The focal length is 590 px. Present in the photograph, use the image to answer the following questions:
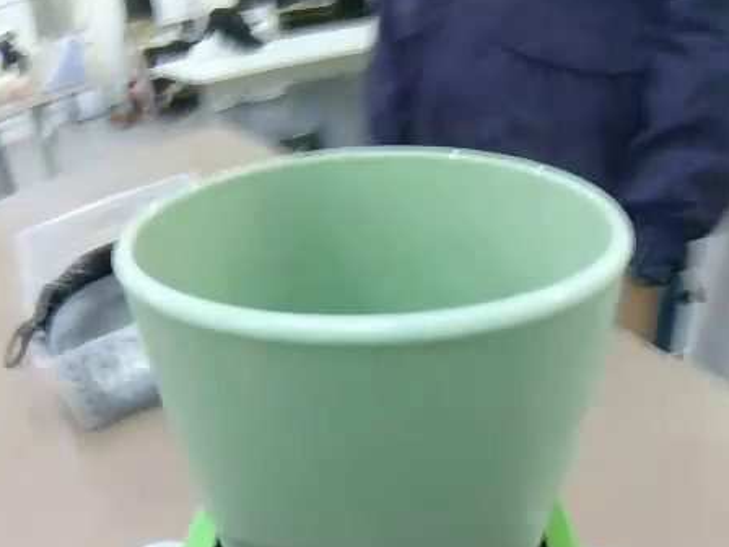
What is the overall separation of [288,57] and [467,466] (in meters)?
1.88

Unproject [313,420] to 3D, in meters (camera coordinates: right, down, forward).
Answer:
(-0.006, 0.017, 0.065)

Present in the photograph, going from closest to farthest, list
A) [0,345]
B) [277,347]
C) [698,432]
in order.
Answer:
1. [277,347]
2. [698,432]
3. [0,345]

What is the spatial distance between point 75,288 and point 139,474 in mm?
143

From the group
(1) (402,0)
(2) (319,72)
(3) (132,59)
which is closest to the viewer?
(1) (402,0)

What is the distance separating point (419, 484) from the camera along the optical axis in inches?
2.77

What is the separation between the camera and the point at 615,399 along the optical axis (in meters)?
0.39

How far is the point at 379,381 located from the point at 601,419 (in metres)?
0.36

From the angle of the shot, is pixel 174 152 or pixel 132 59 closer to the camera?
pixel 174 152

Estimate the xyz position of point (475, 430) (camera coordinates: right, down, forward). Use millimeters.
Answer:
(13, 18, 67)

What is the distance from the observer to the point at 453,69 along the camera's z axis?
1.875 ft

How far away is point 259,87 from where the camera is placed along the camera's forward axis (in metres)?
1.75

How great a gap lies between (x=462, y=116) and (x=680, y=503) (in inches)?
16.49

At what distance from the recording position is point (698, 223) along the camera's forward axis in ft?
1.51

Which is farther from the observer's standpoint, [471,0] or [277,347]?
[471,0]

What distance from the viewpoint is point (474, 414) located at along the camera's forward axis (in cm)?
6.6

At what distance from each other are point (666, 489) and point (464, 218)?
291mm

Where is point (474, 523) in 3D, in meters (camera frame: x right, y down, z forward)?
(0.016, 0.035, 0.077)

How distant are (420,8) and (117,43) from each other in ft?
18.01

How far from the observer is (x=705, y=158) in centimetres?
43.3

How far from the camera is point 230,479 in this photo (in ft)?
0.25

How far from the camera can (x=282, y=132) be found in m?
2.54

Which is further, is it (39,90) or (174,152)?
(39,90)
